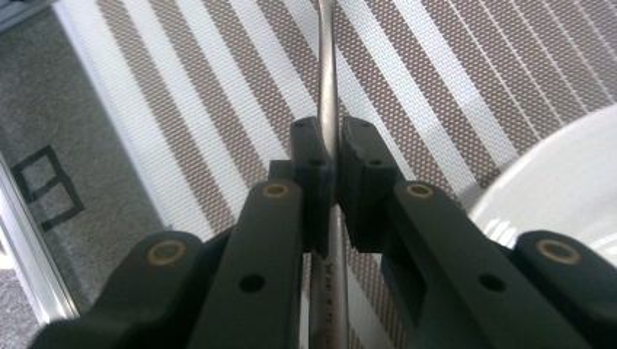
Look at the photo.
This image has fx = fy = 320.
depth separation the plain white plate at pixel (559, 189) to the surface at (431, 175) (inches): 1.2
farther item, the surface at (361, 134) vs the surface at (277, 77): surface at (277, 77)
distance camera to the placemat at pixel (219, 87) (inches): 5.7
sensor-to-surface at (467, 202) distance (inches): 5.4
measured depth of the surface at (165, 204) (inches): 5.4
